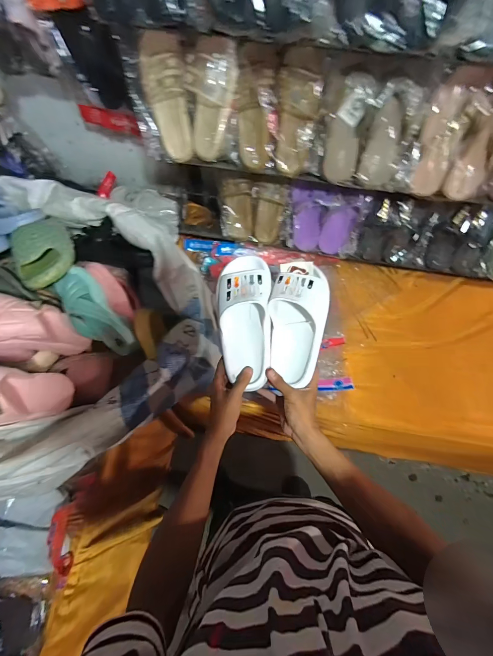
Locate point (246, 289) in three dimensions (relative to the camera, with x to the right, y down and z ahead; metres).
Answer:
(0.000, -0.066, 0.500)

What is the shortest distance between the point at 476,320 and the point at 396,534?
2.835 feet

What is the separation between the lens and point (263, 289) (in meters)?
0.503

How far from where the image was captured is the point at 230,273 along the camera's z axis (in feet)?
1.749

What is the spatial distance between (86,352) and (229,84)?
0.660m

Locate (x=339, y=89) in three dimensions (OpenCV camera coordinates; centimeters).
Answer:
(18.0, -46.3, 57.0)

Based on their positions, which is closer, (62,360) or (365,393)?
(62,360)

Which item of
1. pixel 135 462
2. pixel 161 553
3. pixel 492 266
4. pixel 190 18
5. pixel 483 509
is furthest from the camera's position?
pixel 483 509

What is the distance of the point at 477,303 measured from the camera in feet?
3.204

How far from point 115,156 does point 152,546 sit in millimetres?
1247

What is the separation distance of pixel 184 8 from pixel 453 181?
607 mm

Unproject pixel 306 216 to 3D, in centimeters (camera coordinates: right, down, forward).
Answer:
(16.8, -31.4, 82.8)

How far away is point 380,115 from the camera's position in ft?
1.925

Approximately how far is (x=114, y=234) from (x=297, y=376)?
488 mm

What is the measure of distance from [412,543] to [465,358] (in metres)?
0.716

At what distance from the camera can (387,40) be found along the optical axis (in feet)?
1.474

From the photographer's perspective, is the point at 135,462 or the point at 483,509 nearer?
the point at 135,462

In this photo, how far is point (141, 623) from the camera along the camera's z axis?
306mm

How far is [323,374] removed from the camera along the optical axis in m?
0.831

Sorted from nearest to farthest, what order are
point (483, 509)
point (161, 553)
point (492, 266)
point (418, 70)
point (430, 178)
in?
point (161, 553)
point (418, 70)
point (430, 178)
point (492, 266)
point (483, 509)

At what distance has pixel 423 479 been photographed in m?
1.339

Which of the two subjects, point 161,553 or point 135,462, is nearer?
point 161,553

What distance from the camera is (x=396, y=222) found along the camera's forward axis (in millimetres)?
810
